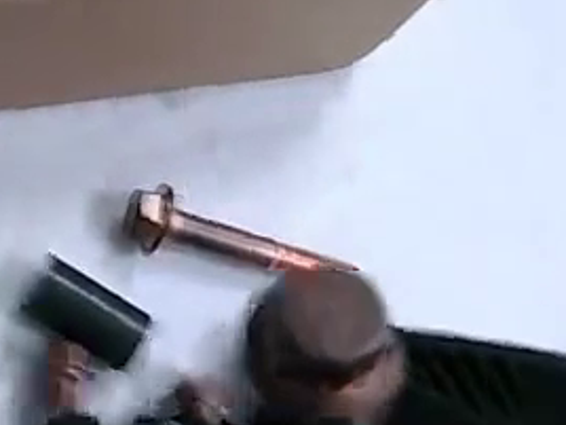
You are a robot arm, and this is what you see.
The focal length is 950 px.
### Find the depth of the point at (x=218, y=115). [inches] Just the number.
12.0

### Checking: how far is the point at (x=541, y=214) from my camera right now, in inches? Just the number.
13.4

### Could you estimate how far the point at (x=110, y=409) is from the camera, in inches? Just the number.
10.1

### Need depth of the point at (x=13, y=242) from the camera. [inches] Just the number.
10.4

